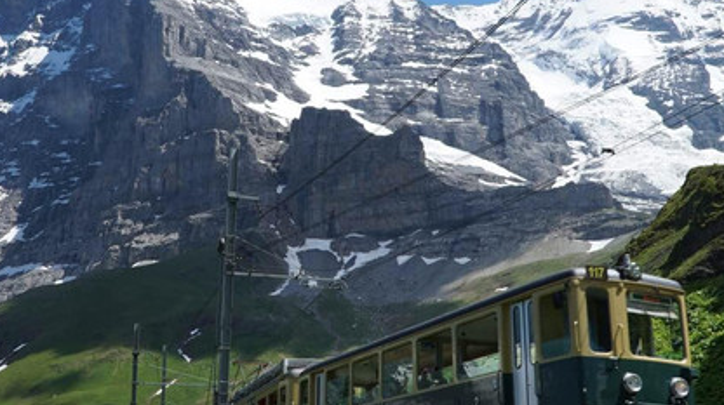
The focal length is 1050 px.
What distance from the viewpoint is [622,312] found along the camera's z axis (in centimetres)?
2398

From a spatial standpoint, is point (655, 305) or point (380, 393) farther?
point (380, 393)

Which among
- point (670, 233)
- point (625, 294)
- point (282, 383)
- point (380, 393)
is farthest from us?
point (670, 233)

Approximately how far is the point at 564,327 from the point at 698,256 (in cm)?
3415

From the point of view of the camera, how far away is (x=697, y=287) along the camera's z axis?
49.2 metres

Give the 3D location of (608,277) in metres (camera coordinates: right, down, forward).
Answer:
(5.46, 1.65, 23.95)

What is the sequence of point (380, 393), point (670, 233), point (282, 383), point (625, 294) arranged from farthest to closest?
1. point (670, 233)
2. point (282, 383)
3. point (380, 393)
4. point (625, 294)

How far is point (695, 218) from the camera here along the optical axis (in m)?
61.0

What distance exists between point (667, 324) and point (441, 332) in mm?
5485

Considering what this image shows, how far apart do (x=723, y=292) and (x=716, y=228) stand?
17.5m

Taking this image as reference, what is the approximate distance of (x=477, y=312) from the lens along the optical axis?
25916mm

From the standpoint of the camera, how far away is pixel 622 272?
24365 millimetres

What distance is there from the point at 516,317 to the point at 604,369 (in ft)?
8.40

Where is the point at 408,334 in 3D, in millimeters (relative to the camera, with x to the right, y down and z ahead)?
(1225, 3551, 28645)

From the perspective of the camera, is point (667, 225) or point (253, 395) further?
point (667, 225)

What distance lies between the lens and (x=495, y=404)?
24.8 meters

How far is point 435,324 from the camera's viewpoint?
27391 millimetres

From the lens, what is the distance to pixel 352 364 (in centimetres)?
3218

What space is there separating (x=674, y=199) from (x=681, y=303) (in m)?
52.7

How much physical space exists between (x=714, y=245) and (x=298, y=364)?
26.4 m

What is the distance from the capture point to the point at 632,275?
79.9 ft

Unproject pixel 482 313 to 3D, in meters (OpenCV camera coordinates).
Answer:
(2.89, 2.67, 25.74)

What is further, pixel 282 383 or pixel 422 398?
pixel 282 383
